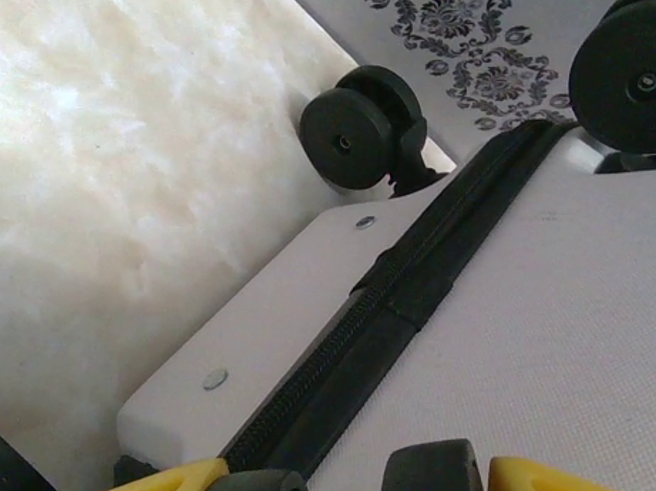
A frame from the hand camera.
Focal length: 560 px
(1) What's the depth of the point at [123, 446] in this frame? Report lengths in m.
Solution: 0.238 metres
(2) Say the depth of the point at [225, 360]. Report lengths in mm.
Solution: 237 millimetres
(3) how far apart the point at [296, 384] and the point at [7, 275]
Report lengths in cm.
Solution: 12.9 centimetres
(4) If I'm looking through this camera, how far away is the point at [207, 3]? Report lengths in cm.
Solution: 29.7 centimetres
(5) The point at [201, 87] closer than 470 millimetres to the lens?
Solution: yes
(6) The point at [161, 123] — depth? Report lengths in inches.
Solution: 10.8 inches
